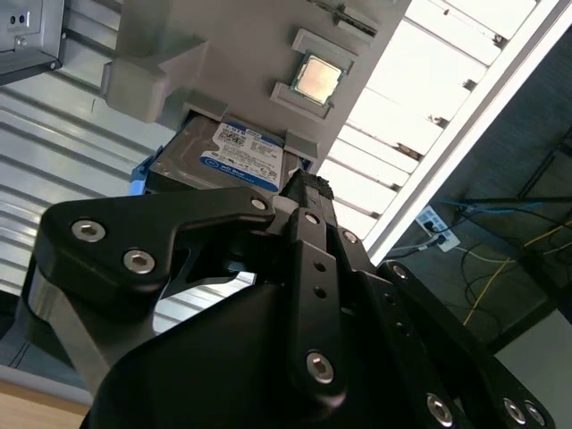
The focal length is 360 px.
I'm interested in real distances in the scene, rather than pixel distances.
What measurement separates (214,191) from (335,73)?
9.20 inches

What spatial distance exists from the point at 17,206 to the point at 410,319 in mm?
478

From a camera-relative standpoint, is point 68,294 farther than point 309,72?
No

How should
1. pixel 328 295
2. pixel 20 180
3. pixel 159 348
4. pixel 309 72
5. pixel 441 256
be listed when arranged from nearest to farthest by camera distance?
pixel 159 348
pixel 328 295
pixel 309 72
pixel 20 180
pixel 441 256

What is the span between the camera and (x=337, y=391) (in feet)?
0.21

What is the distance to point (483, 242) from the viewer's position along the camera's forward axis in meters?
1.35

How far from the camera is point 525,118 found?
3.763ft

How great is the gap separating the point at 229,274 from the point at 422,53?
29.3 centimetres

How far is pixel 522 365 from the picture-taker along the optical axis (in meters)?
1.60

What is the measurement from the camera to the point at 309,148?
0.33m

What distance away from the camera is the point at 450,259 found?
1.46 metres

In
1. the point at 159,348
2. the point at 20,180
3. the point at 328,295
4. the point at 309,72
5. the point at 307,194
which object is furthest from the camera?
the point at 20,180

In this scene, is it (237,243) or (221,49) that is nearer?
(237,243)

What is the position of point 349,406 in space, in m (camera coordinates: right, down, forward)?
(0.013, 0.038, 0.069)

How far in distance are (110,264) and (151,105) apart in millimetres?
155

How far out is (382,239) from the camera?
0.42 meters

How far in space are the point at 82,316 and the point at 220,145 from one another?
218 mm

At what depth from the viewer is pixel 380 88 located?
12.96 inches

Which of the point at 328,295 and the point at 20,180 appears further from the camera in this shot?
the point at 20,180

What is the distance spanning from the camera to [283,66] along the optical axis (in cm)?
31.4

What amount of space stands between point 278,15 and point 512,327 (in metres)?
1.88

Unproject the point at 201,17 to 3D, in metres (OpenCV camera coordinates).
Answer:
(-0.071, -0.165, 0.298)

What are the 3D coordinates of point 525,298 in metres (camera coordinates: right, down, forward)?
(1.072, 0.387, 1.556)
